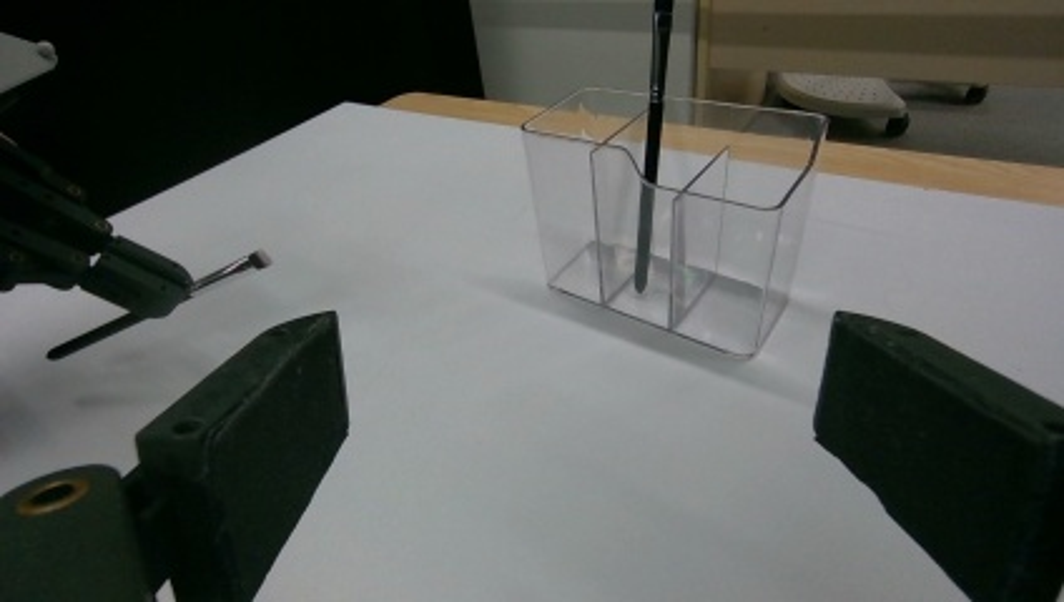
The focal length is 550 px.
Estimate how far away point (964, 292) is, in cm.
27.9
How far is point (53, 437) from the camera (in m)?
0.29
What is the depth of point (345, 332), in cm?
32.6
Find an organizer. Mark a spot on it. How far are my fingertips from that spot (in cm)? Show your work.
Where the fingertips would meet: pixel (573, 342), depth ~ 11.2 cm
Organizer: pixel (736, 171), depth ~ 26.8 cm
Ahead = object depth - fingertip depth = 26.8 - 11.2 = 15.6 cm
Right of the fingertips ~ 9.3 cm
Down from the fingertips ~ -7.3 cm
Straight-line distance = sqrt(ahead**2 + right**2 + down**2) = sqrt(15.6**2 + 9.3**2 + (-7.3)**2) = 19.6 cm
